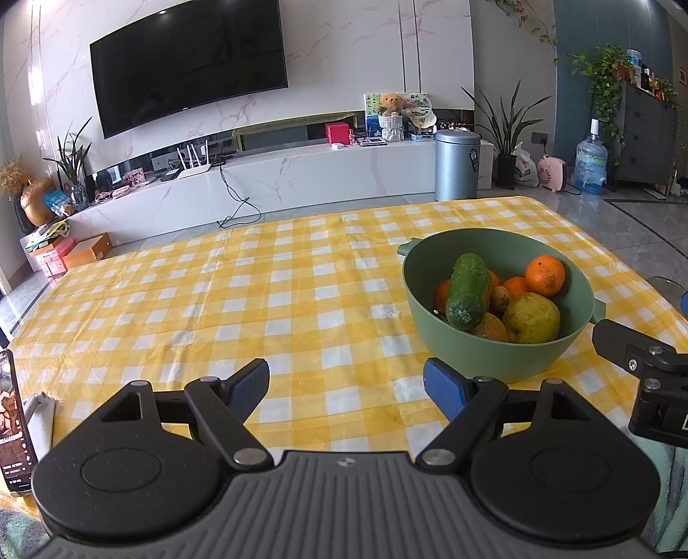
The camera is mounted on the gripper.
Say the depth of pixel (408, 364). 30.9 cm.
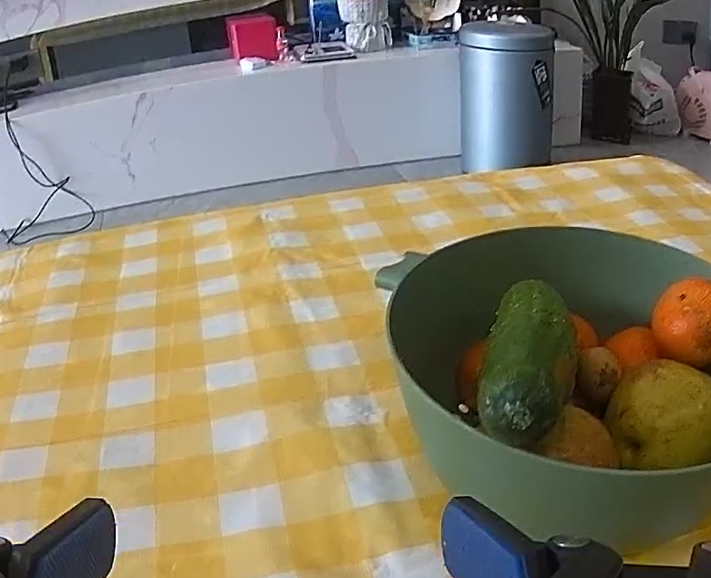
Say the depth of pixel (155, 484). 32.9 cm.
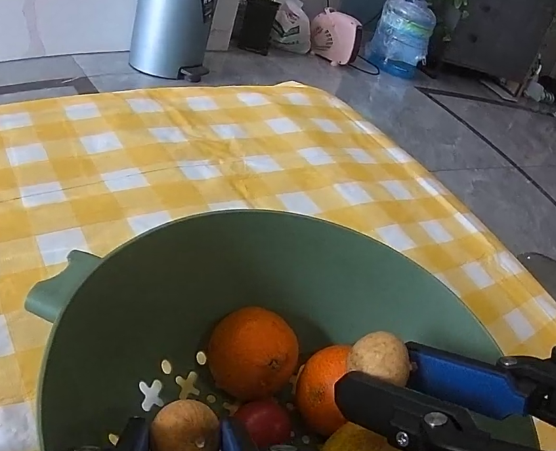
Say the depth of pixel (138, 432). 12.3 cm.
